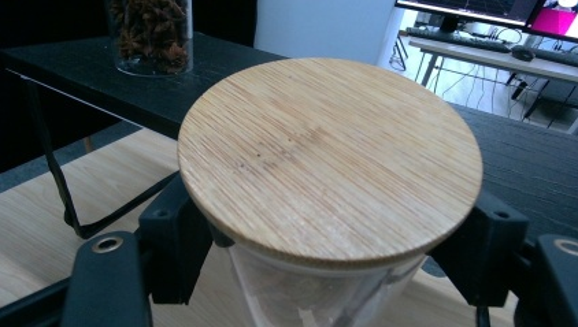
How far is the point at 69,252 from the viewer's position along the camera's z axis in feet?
0.999

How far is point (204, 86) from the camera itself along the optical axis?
0.221m

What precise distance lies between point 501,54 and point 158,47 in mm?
1517

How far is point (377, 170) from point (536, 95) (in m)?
3.509

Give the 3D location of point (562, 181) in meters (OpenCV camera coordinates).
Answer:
(0.163, 0.011, 0.177)

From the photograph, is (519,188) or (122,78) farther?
(122,78)

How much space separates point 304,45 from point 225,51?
5.061 feet

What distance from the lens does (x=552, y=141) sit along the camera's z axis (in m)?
0.228

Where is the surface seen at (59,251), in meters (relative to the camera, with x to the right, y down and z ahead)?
(-0.235, 0.090, 0.304)

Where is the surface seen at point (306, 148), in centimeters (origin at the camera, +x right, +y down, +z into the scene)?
(0.4, -0.3, 6.3)

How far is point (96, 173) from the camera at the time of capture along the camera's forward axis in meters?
0.414

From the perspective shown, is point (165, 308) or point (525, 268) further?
point (165, 308)

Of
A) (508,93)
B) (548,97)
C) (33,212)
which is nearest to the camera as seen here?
(33,212)

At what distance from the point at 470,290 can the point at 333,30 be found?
5.801 feet

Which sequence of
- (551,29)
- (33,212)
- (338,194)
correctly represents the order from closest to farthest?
(338,194) < (33,212) < (551,29)

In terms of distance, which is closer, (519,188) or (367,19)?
(519,188)

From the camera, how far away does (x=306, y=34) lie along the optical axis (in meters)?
1.702

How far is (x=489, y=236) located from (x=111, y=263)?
0.254 feet

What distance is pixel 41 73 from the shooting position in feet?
0.691

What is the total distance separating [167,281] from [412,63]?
3848 millimetres

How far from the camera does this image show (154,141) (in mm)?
504

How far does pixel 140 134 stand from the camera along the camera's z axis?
0.516 meters

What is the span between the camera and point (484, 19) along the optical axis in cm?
148.3
